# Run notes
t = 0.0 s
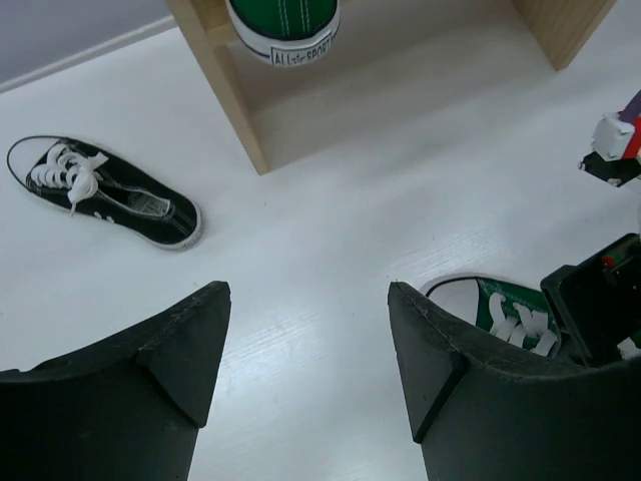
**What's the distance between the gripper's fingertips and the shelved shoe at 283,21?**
The Euclidean distance from the gripper fingertips to the shelved shoe at 283,21 is 158 mm.

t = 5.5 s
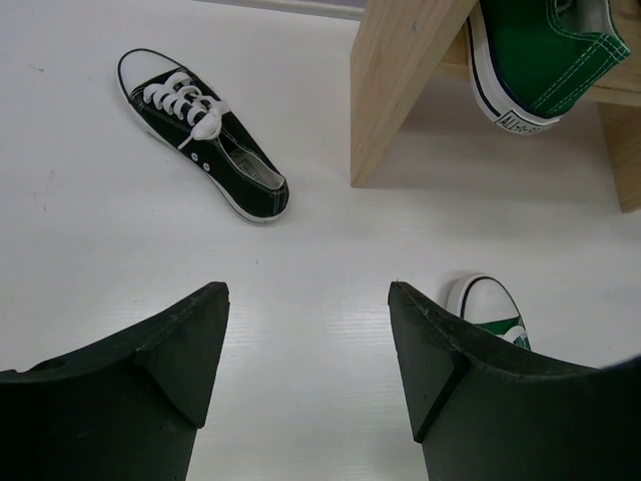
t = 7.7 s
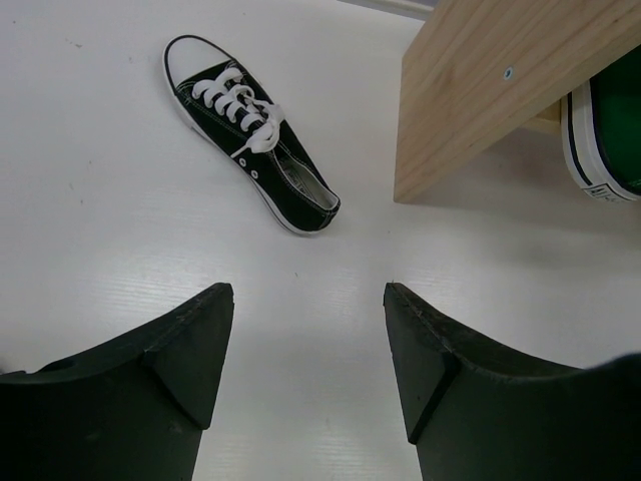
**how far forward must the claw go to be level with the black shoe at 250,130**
Depth-wise, along the approach, the black shoe at 250,130 lies in front of the fingers by 235 mm.

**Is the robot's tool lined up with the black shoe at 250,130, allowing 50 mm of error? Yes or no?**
no

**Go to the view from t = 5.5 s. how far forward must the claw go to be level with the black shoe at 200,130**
Projected onto the approach axis, the distance from the fingertips to the black shoe at 200,130 comes to 231 mm.

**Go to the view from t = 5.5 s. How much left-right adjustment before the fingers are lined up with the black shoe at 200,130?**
Compared with the fingertips, the black shoe at 200,130 sits off to the side by 107 mm to the left.

